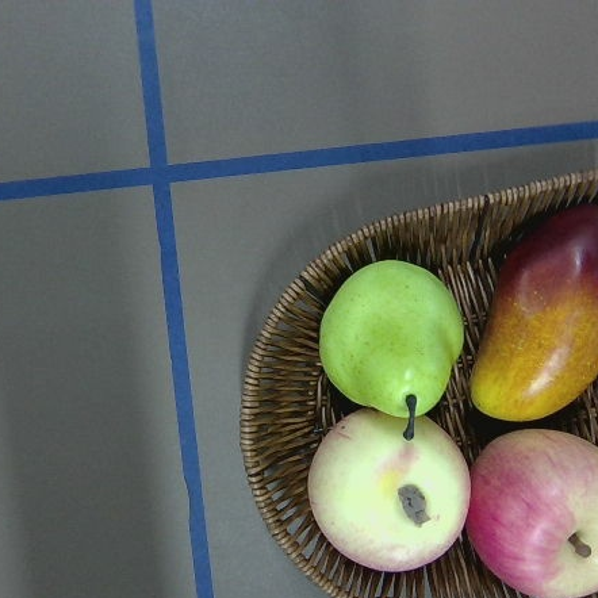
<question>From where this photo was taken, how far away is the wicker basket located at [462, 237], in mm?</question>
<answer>Approximately 341 mm.</answer>
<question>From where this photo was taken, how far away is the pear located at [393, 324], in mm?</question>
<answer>Approximately 291 mm.</answer>
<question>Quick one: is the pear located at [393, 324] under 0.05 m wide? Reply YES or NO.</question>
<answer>NO.</answer>
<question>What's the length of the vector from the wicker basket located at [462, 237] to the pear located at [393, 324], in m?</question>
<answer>Approximately 0.084 m.</answer>
